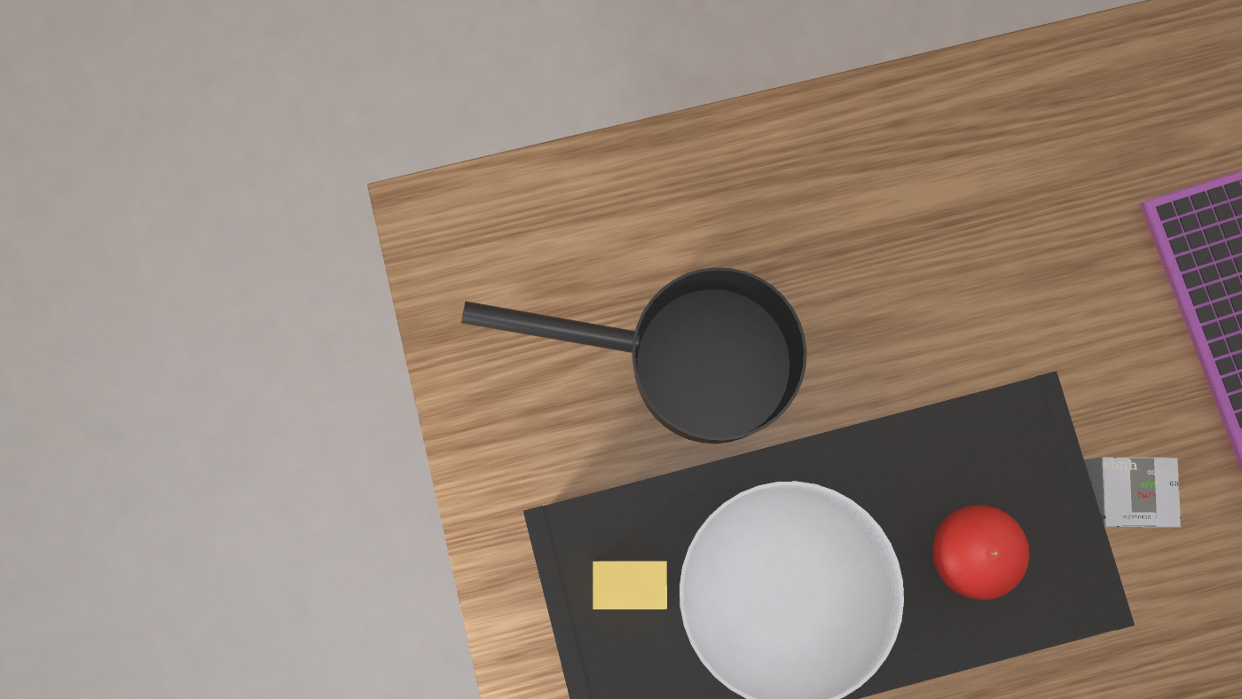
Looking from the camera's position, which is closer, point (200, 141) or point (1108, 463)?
point (1108, 463)

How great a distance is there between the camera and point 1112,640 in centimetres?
132.2

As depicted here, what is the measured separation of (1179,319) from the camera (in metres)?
1.365

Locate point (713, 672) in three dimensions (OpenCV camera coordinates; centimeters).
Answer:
(7.3, 25.6, 103.1)

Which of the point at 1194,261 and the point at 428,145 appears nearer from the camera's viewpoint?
the point at 1194,261

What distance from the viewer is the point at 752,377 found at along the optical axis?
4.449ft

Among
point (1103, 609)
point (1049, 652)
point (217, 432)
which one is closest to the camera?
point (1103, 609)

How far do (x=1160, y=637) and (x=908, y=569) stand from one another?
0.399m

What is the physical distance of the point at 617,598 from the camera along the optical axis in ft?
3.508

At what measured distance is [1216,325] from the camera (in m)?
1.347

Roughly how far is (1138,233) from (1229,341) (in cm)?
14.4

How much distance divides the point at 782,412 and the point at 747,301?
0.156 meters

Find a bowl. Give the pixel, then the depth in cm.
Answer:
(791, 593), 108.5 cm

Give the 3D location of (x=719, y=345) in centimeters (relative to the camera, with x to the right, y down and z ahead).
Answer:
(10.3, -0.4, 136.1)

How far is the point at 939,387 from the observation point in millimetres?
1358

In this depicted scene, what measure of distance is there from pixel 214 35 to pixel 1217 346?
1.533 metres

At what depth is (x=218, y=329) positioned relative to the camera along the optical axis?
200.3 cm

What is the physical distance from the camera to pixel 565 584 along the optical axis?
1.091 m
